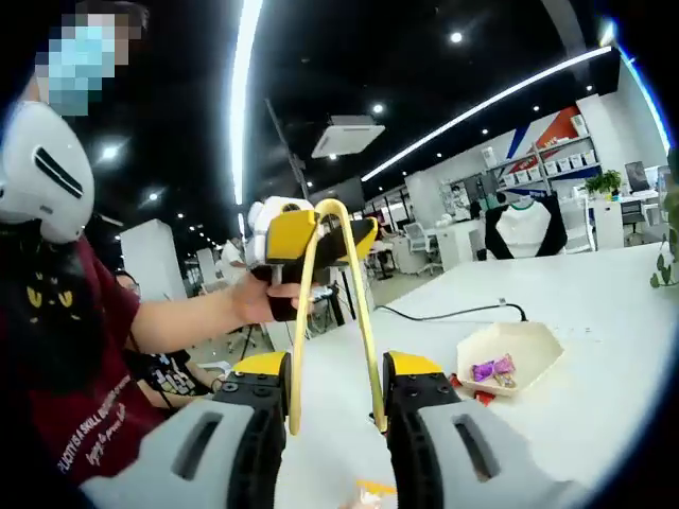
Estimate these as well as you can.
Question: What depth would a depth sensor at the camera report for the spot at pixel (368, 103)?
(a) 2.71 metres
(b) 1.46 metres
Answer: a

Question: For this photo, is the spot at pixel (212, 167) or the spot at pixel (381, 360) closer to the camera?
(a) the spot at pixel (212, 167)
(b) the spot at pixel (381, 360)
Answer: b

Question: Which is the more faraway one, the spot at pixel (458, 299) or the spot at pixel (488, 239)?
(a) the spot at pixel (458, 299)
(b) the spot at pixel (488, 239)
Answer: b

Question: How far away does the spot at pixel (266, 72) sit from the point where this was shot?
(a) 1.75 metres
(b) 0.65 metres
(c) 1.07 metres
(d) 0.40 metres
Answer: a

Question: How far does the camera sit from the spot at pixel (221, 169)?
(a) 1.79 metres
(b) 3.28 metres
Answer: b

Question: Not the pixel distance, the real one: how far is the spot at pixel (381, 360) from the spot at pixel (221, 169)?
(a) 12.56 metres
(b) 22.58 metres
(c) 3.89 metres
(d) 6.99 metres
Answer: c

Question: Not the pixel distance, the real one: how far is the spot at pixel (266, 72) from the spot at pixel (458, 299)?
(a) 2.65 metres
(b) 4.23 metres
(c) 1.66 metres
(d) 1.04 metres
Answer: a

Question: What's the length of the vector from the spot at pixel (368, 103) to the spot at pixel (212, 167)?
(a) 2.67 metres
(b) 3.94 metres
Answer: a

